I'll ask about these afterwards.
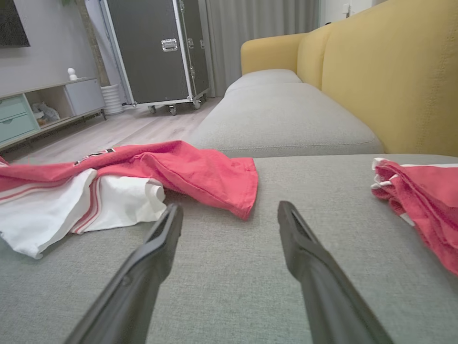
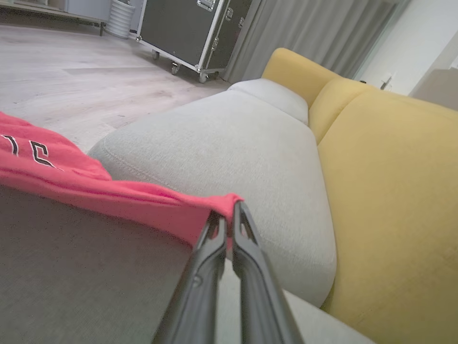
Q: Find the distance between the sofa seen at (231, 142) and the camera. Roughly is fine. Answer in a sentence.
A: By my estimate, the sofa seen at (231, 142) is 0.60 meters from the camera.
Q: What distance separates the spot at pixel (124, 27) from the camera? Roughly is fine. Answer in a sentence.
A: The range from the camera to the spot at pixel (124, 27) is 2.80 meters.
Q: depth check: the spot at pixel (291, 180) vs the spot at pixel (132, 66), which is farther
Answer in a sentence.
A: In terms of distance to the camera, between the spot at pixel (291, 180) and the spot at pixel (132, 66) the larger belongs to the spot at pixel (132, 66).
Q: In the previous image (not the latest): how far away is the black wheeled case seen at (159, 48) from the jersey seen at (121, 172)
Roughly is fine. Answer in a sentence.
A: The straight-line distance between the jersey seen at (121, 172) and the black wheeled case seen at (159, 48) is 2.55 meters.
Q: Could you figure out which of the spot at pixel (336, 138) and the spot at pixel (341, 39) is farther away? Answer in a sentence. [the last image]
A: From the camera's viewpoint, the farther of the spot at pixel (336, 138) and the spot at pixel (341, 39) is the spot at pixel (341, 39).
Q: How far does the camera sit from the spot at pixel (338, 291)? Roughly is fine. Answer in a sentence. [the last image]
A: The range from the camera to the spot at pixel (338, 291) is 0.44 meters.
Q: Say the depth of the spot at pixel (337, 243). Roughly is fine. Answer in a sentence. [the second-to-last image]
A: The range from the camera to the spot at pixel (337, 243) is 0.22 meters.
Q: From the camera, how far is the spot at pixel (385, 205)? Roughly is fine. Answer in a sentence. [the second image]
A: The range from the camera to the spot at pixel (385, 205) is 0.46 meters.
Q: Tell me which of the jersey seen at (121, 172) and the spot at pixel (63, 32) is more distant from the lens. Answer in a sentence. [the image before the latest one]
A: Comparing how far the jersey seen at (121, 172) and the spot at pixel (63, 32) are from the camera, the farther is the spot at pixel (63, 32).
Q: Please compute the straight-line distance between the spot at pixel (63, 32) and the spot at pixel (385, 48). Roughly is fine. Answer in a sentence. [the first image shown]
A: The 3D distance between the spot at pixel (63, 32) and the spot at pixel (385, 48) comes to 3.39 meters.
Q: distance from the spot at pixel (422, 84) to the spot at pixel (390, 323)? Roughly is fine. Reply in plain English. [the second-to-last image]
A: Straight-line distance, the spot at pixel (422, 84) to the spot at pixel (390, 323): 0.54 meters.
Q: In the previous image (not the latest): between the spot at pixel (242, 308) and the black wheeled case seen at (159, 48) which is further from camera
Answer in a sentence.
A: For the spot at pixel (242, 308) versus the black wheeled case seen at (159, 48), the deeper object is the black wheeled case seen at (159, 48).
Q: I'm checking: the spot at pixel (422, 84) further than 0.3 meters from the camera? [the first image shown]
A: Yes
